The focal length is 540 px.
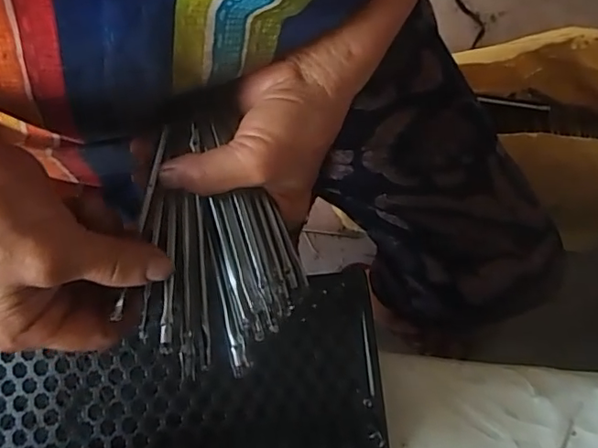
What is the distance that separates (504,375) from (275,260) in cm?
21.2

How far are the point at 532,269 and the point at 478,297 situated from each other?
51 millimetres

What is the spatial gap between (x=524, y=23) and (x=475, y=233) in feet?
2.570

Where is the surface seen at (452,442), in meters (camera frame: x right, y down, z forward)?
(0.105, 0.149, 0.376)

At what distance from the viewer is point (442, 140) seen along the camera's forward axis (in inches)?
16.31

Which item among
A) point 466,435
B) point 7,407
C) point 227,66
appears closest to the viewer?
point 227,66

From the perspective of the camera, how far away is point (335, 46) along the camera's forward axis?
284 millimetres

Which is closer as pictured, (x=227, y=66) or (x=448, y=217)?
(x=227, y=66)

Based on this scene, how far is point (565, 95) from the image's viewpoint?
2.633ft

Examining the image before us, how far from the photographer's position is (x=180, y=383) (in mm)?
302

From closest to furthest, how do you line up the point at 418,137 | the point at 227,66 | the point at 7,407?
the point at 227,66
the point at 7,407
the point at 418,137

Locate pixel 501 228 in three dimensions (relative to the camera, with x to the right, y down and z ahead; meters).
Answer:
(0.156, 0.003, 0.421)

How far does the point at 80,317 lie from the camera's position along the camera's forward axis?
0.847ft

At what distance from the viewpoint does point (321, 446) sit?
0.970 ft

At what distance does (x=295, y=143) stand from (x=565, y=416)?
10.97 inches

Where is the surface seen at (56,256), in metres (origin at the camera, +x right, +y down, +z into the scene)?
(-0.104, 0.014, 0.232)

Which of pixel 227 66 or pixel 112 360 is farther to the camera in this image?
pixel 112 360

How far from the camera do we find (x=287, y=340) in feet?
1.017

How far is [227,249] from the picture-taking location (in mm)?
286

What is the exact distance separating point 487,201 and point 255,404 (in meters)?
0.237

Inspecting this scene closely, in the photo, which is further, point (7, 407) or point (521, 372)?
point (521, 372)

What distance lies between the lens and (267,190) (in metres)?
0.294

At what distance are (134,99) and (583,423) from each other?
363 millimetres
